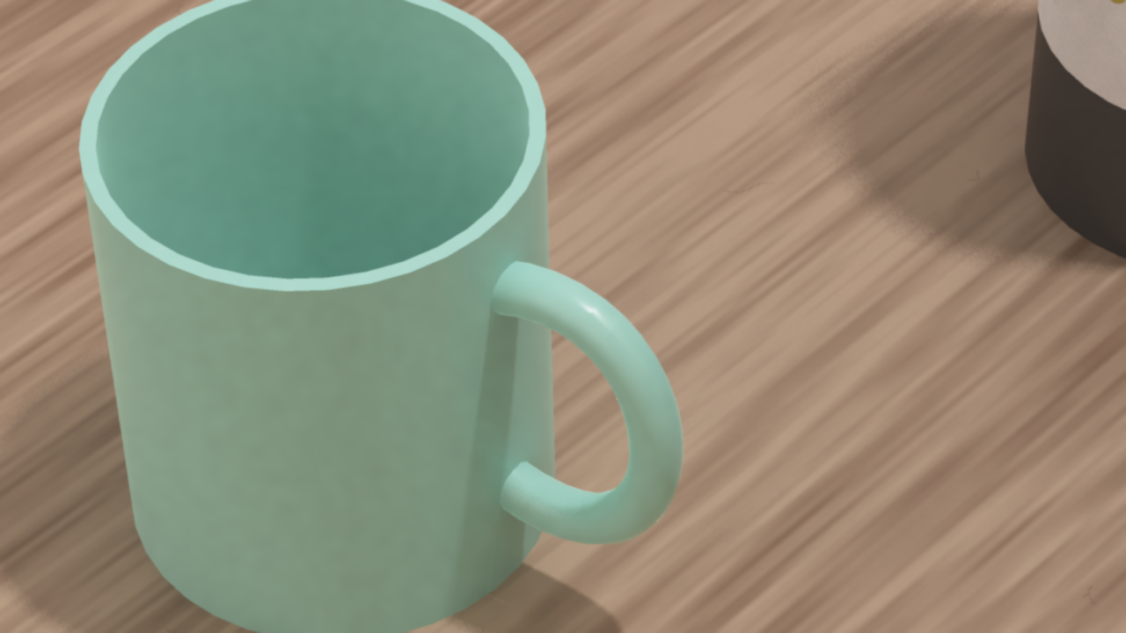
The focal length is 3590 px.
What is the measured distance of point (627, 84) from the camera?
0.805m

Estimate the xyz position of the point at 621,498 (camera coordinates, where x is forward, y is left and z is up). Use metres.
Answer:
(0.662, -0.011, -0.034)

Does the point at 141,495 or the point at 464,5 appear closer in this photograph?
the point at 141,495

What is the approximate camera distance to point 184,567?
0.692 meters

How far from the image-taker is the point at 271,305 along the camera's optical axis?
62.7 cm

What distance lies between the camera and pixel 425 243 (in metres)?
0.723

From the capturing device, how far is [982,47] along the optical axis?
2.665 feet

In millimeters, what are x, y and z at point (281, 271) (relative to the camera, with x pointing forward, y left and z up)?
(731, 57, 9)

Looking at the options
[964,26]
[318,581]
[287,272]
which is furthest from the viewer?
[964,26]

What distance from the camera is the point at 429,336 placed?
640 mm

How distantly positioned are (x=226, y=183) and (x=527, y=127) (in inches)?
2.97

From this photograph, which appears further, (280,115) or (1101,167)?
(1101,167)

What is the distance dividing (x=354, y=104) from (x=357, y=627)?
0.335ft

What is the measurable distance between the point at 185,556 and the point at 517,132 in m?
0.104

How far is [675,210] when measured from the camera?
775 mm

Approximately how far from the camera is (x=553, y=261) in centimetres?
76.4

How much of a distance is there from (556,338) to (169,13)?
0.458 ft
